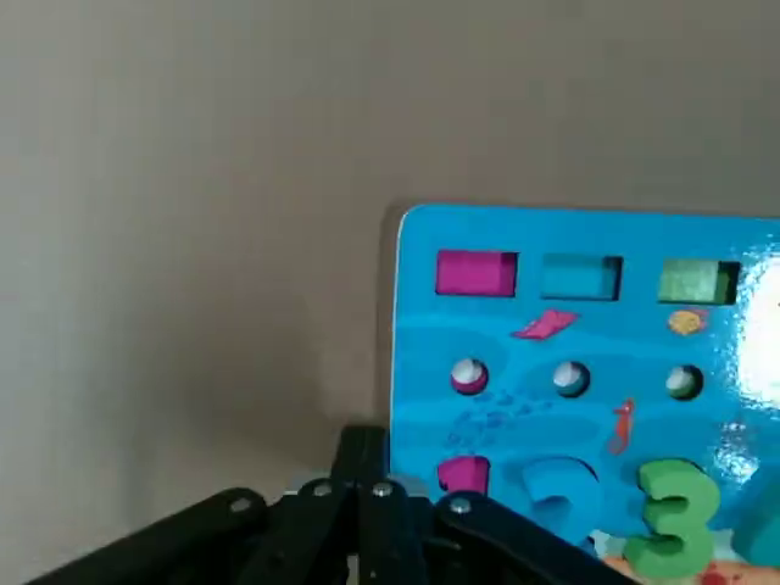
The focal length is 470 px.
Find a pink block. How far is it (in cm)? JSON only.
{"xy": [464, 273], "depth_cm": 14.2}
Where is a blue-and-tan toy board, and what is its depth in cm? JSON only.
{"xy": [586, 356], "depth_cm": 14.5}
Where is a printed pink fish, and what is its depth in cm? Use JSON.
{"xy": [553, 319], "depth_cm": 14.3}
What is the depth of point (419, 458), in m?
0.148
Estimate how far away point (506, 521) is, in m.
0.096
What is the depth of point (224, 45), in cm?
13.4
